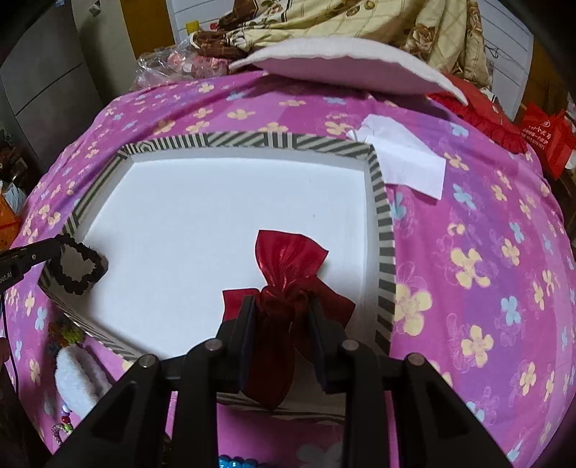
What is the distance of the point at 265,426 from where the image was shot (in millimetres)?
108

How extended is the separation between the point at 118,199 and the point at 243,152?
17.5 cm

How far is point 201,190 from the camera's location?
21.6 cm

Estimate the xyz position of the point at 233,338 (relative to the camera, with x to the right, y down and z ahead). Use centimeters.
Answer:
(-1.8, 3.6, 8.0)

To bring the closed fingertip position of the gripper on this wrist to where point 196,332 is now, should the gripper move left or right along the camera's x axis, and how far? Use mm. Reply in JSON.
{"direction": "left", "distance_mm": 60}

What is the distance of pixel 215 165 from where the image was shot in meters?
0.23

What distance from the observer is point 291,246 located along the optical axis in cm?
12.9

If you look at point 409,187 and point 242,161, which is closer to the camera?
point 409,187

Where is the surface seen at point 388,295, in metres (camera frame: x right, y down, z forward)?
(0.065, 0.029, 0.116)

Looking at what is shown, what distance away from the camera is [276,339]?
0.353 ft

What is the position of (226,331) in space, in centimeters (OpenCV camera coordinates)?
(-2.1, 3.6, 8.5)

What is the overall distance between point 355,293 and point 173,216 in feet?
0.59

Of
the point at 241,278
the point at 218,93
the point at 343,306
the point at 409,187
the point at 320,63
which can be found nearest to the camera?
the point at 343,306

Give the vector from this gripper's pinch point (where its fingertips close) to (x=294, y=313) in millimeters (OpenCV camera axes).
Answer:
(7, -2, -20)

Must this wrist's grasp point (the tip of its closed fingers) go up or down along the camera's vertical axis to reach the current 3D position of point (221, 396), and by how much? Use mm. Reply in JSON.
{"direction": "down", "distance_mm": 43}

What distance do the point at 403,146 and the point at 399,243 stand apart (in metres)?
0.13

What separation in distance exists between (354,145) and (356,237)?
0.311ft

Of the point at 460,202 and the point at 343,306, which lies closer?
the point at 343,306

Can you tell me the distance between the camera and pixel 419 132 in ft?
0.85

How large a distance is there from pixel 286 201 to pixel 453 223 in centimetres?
17.2

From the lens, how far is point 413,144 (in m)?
0.22

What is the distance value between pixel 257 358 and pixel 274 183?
161 mm

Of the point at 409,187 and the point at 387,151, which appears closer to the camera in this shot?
the point at 409,187

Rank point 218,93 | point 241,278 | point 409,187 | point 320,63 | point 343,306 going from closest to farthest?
point 343,306 < point 241,278 < point 409,187 < point 320,63 < point 218,93

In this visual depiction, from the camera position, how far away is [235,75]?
452 mm

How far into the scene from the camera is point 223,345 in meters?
0.07

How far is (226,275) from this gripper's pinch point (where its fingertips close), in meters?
0.06
